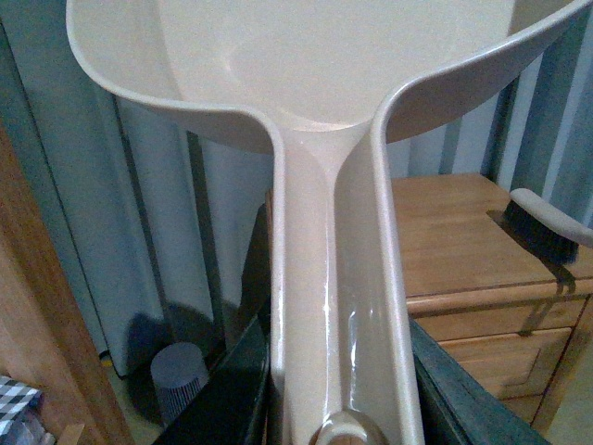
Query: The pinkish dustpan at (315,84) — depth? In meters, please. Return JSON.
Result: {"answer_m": 0.180}
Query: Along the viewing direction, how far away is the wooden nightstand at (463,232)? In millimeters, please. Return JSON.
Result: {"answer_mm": 630}
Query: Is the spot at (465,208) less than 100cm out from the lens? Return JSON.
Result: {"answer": true}
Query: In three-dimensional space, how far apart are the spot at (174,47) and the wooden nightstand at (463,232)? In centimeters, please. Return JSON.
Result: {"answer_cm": 56.7}
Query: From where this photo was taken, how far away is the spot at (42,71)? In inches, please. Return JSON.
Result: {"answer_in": 24.5}
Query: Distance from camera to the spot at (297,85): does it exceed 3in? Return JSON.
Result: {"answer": true}
